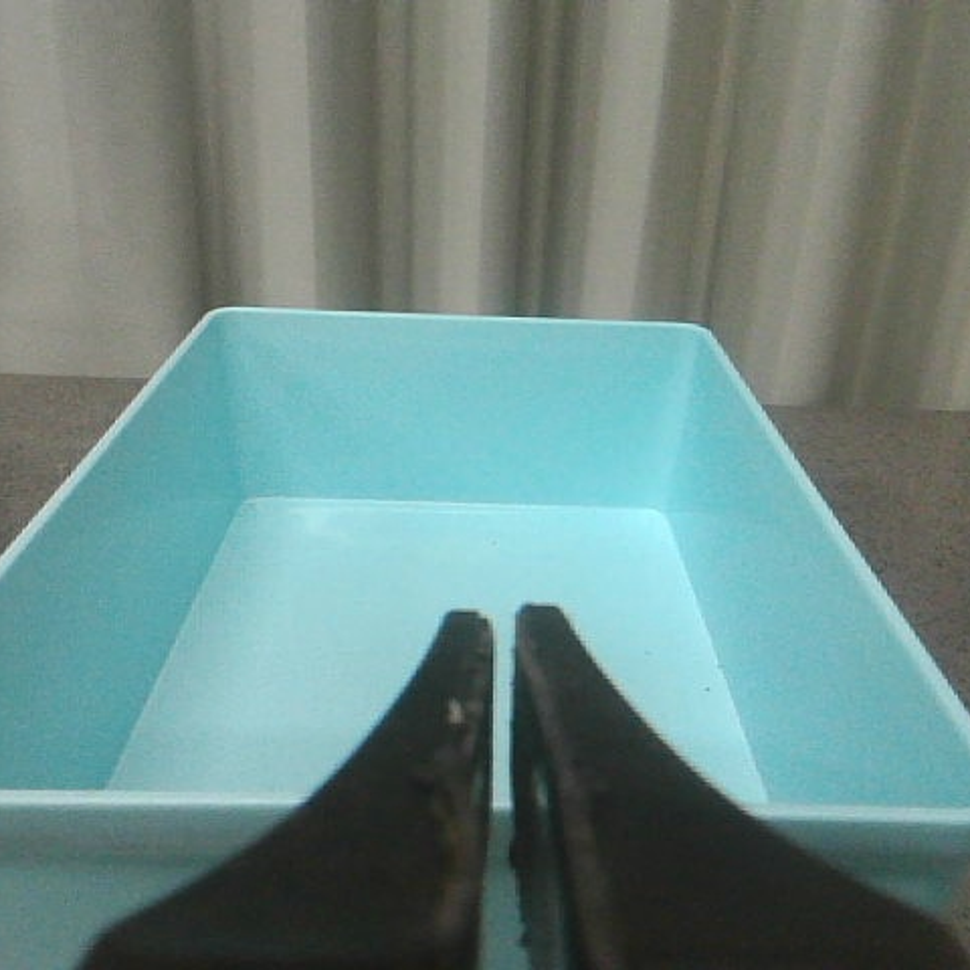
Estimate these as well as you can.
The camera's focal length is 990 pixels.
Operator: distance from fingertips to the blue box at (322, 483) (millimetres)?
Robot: 382
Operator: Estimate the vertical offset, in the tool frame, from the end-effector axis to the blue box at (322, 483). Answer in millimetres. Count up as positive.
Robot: -117
